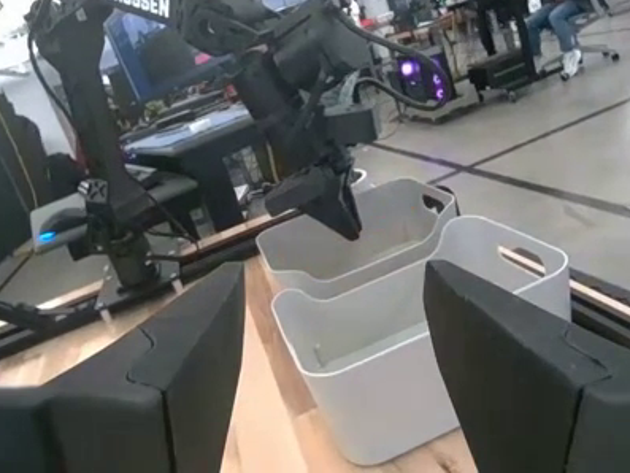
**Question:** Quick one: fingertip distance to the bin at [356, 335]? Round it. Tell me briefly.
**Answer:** The distance from the fingertips to the bin at [356, 335] is 37 cm.

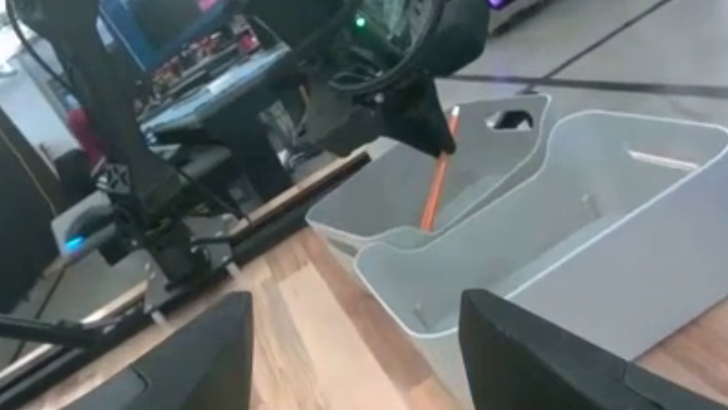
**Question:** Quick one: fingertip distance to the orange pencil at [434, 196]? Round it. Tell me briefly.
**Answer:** The distance from the fingertips to the orange pencil at [434, 196] is 43 cm.

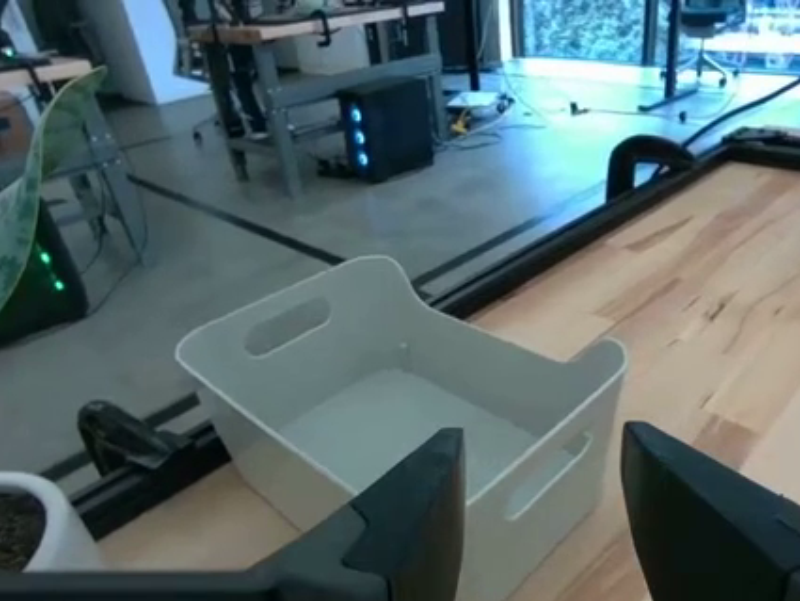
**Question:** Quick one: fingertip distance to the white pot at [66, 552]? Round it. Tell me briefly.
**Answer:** The distance from the fingertips to the white pot at [66, 552] is 20 cm.

